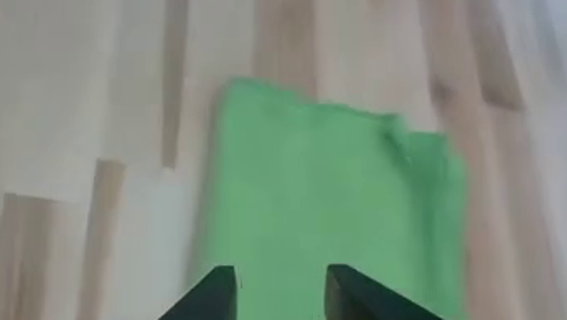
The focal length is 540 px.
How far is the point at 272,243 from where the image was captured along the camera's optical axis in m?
0.294

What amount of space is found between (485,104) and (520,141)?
3.6 centimetres

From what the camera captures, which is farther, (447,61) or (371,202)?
(447,61)

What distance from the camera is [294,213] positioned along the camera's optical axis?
0.306 metres

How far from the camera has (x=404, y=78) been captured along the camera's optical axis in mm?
393

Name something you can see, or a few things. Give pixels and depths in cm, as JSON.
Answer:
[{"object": "green cloth", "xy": [335, 238], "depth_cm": 30.8}]

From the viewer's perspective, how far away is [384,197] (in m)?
0.329

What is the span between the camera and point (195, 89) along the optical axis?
325 mm

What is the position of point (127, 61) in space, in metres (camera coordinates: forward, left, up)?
(0.316, 0.093, 0.058)

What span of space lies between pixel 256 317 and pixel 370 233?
8.6cm

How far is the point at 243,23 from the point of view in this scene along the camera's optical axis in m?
0.361

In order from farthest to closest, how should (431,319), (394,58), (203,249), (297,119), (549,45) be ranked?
(549,45), (394,58), (297,119), (203,249), (431,319)

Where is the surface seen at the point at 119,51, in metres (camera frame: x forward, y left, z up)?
(0.317, 0.098, 0.064)

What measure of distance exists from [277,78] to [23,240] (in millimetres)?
184

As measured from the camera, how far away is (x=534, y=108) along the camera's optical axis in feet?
1.403

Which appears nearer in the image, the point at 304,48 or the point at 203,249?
the point at 203,249

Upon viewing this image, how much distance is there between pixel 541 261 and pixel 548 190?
0.057 meters

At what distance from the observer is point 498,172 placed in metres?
0.385
